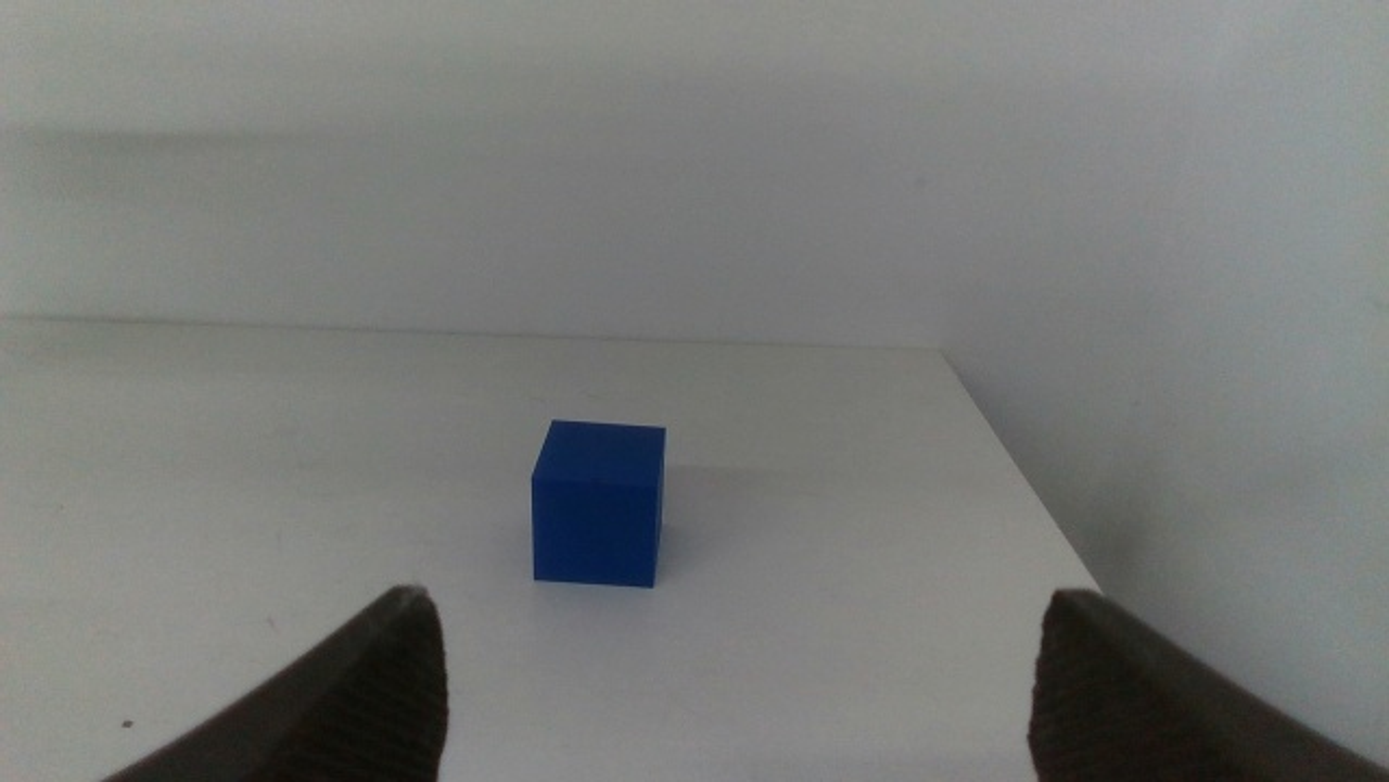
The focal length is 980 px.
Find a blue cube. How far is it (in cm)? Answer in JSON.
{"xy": [597, 505], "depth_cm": 39.6}
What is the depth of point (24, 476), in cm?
45.5
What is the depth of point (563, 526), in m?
0.402
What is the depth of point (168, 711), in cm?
33.0
